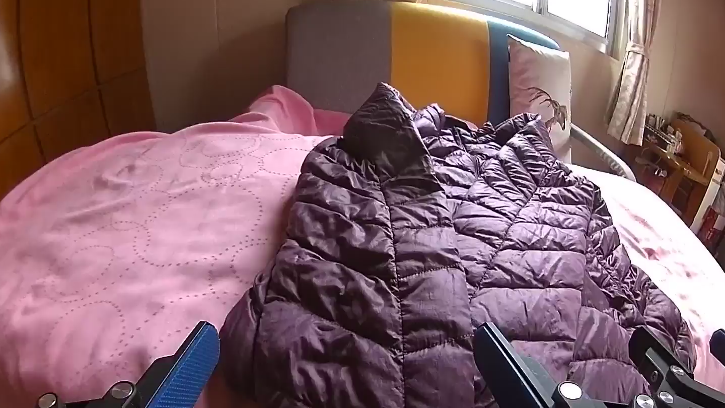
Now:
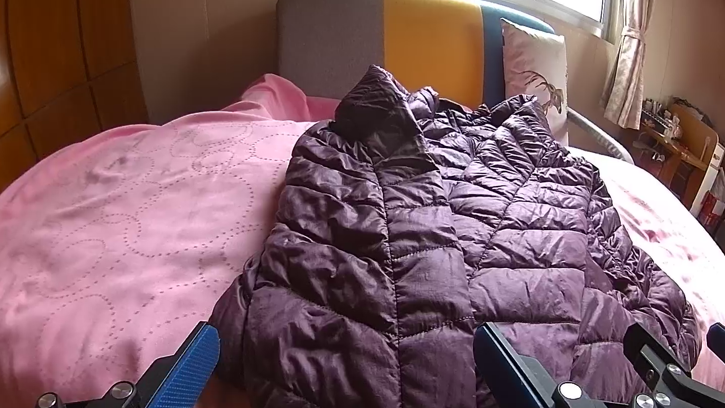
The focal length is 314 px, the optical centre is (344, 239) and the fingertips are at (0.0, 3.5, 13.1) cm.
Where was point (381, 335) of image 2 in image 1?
[387, 350]
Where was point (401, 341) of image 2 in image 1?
[405, 356]
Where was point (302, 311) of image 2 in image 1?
[312, 325]
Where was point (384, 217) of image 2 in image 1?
[391, 237]
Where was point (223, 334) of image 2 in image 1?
[234, 344]
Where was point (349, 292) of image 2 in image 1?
[357, 309]
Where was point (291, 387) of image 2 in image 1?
[301, 397]
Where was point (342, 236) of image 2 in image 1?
[350, 255]
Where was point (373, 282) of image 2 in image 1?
[380, 300]
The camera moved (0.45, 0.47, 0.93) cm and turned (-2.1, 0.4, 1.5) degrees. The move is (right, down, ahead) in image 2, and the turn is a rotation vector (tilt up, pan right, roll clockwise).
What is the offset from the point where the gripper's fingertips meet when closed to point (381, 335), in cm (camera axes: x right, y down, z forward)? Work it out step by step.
In image 1: (387, 350)
Lens distortion: small
Without the rotation = (387, 350) rotated by (2.1, -0.4, -1.5) degrees = (387, 336)
Parallax in x = 387 − 381 = 6 px, too small to triangulate
Estimated depth ≈ 14.2 cm
Right of the camera ≈ 1.7 cm
Down from the camera ≈ 4.5 cm
Offset = (right, down, depth) − fingertips = (1.7, 4.5, 14.2) − (0.0, 3.5, 13.1) = (1.7, 1.0, 1.1) cm
Between the fingers? maybe
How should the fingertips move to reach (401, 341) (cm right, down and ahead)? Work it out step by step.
In image 1: (405, 356)
Lens distortion: small
Without the rotation = (405, 356) rotated by (2.1, -0.4, -1.5) degrees = (405, 341)
Parallax in x = 405 − 401 = 4 px, too small to triangulate
Estimated depth ≈ 13.8 cm
Right of the camera ≈ 2.6 cm
Down from the camera ≈ 4.7 cm
Offset = (right, down, depth) − fingertips = (2.6, 4.7, 13.8) − (0.0, 3.5, 13.1) = (2.6, 1.2, 0.7) cm
Between the fingers? maybe
